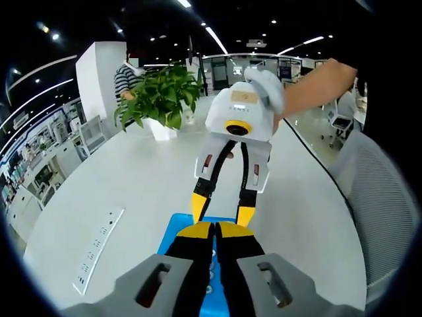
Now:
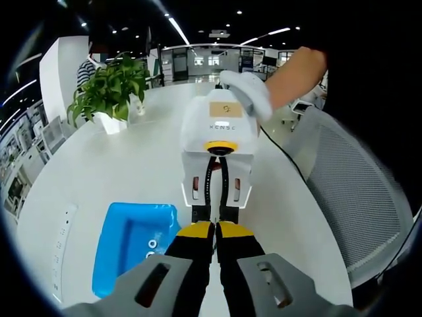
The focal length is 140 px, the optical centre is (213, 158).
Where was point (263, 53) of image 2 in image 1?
[300, 63]
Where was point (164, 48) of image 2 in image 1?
[203, 57]
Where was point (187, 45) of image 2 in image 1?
[225, 54]
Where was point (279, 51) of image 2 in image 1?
[316, 61]
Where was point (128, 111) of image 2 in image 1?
[181, 121]
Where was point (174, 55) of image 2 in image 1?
[213, 64]
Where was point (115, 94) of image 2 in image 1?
[168, 103]
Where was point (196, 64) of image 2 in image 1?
[235, 73]
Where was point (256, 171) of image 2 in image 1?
[306, 189]
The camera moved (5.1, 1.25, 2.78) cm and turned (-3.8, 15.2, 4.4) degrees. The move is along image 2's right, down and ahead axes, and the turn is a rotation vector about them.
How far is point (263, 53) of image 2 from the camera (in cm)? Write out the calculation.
In image 1: (300, 63)
Lens distortion: too large to triangulate
Depth by eye ≈ 440.3 cm
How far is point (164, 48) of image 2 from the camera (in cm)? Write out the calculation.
In image 1: (203, 57)
Lens distortion: too large to triangulate
Depth by eye ≈ 433.9 cm
